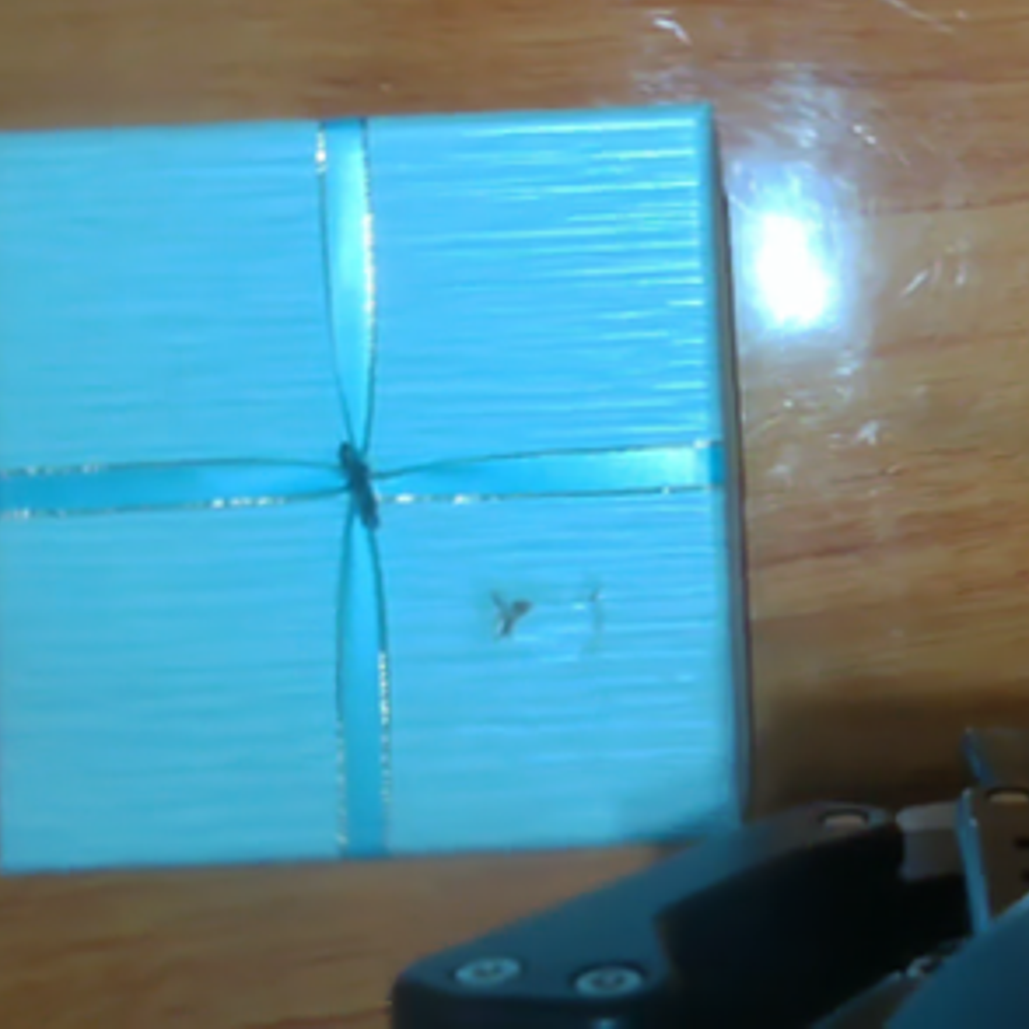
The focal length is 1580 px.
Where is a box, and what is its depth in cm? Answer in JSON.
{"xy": [365, 554], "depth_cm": 32.0}
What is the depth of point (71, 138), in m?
0.325
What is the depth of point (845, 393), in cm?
39.8
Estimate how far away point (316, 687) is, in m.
0.320
